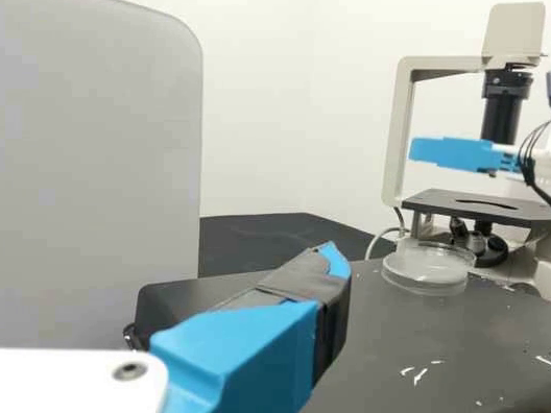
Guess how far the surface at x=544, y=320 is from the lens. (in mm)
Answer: The camera is 396 millimetres from the surface at x=544, y=320.
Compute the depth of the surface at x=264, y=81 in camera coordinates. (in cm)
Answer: About 126.6 centimetres.
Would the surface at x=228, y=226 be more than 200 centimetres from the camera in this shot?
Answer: no
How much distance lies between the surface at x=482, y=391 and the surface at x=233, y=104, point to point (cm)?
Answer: Straight line: 104.1 centimetres.
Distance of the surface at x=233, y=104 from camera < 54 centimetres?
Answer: no
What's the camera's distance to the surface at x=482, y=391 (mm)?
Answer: Somewhere near 283 millimetres.
